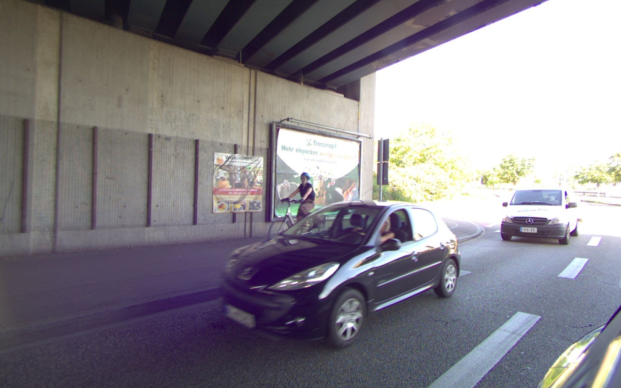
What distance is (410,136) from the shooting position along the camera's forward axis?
2540 inches

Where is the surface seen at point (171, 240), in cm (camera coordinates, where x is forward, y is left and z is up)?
(769, 324, -104)

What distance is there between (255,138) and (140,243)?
384cm

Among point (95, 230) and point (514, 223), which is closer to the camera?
point (95, 230)

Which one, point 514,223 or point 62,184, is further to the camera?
point 514,223

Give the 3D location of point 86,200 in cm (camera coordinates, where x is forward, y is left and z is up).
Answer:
(658, 448, -12)

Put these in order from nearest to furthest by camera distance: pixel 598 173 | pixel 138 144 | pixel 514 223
pixel 138 144 < pixel 514 223 < pixel 598 173

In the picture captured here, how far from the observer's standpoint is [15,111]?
5.82 metres

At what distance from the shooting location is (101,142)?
6.71m

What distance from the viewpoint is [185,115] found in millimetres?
7849

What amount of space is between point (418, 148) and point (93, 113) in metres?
56.3

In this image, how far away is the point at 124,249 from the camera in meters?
6.73

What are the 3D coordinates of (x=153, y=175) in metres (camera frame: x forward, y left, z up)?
(7.40, 3.53, 0.40)

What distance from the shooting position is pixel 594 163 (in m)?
56.9

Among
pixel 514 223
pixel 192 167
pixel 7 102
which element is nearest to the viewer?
pixel 7 102

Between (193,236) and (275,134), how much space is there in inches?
136

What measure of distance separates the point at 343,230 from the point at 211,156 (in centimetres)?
438

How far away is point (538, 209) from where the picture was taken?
1122 centimetres

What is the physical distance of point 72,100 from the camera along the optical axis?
6.36 meters

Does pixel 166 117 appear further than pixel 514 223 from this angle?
No

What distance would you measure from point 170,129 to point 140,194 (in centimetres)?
155

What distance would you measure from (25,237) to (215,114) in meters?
4.56

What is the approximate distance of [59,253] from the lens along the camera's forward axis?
619cm
